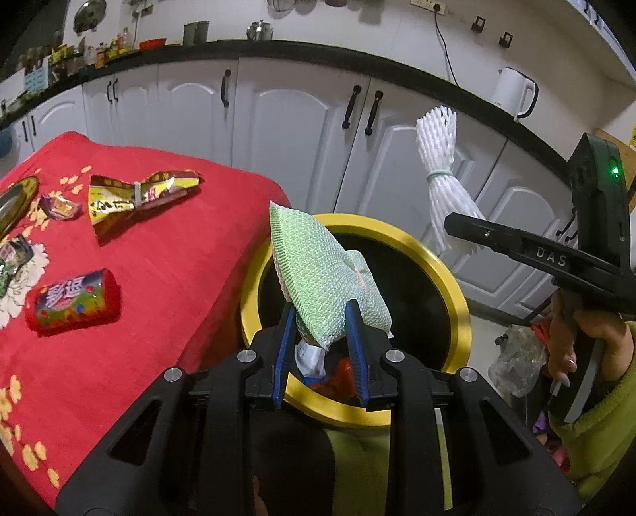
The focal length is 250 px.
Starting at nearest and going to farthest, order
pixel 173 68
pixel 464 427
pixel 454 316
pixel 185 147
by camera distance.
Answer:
pixel 464 427
pixel 454 316
pixel 173 68
pixel 185 147

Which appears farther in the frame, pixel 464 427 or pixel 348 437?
pixel 348 437

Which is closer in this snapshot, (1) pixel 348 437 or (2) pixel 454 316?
(1) pixel 348 437

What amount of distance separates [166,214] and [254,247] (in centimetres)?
9.3

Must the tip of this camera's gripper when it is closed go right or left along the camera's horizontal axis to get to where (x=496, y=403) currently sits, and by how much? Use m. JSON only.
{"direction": "right", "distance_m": 0.053}

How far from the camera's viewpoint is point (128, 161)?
0.803 ft

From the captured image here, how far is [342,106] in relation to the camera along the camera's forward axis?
1.826 ft

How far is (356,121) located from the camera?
1.877 ft

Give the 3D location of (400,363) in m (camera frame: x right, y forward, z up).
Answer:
(0.027, 0.071, -0.036)

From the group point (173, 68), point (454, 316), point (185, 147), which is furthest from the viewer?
point (185, 147)

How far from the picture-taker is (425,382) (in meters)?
0.06

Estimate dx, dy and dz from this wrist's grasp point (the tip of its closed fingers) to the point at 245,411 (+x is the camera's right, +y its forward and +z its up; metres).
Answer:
(-0.020, -0.074, -0.010)

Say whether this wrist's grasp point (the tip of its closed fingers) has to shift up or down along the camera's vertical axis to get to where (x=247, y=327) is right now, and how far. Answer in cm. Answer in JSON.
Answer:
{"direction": "down", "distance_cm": 3.0}

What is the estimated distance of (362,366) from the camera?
0.07 metres

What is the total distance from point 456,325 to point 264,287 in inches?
8.98

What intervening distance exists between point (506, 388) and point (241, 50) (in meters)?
1.49

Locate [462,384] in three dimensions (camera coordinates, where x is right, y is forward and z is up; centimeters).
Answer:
(4.5, 5.8, -4.1)

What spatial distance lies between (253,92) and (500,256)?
953mm

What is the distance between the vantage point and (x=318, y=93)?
21.61 inches

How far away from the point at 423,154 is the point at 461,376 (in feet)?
0.60

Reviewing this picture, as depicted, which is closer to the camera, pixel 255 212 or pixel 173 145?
pixel 255 212

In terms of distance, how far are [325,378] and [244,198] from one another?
12.43 inches

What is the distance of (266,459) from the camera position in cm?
15.4

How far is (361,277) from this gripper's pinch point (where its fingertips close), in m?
0.05

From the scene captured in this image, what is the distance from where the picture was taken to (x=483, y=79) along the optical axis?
2.233 ft

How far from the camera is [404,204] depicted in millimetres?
689

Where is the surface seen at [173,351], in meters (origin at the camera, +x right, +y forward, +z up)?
(-0.092, 0.128, -0.064)
